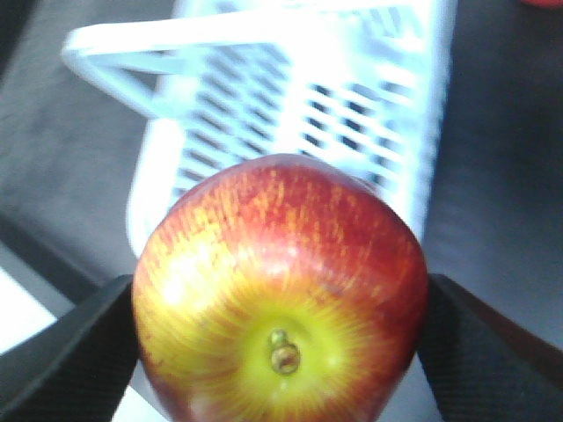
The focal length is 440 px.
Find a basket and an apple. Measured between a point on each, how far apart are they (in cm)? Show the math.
Basket: at (337, 83), depth ≈ 40.1 cm
Apple: at (280, 285), depth ≈ 9.3 cm
Difference across the image ≈ 13.4 cm
Depth difference = 40.1 − 9.3 = 30.8 cm
Straight-line distance = √(difference across the image² + depth difference²) = √(13.4² + 30.8²) = 33.6 cm
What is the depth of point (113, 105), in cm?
60.1
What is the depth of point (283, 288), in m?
0.093
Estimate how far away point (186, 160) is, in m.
0.355
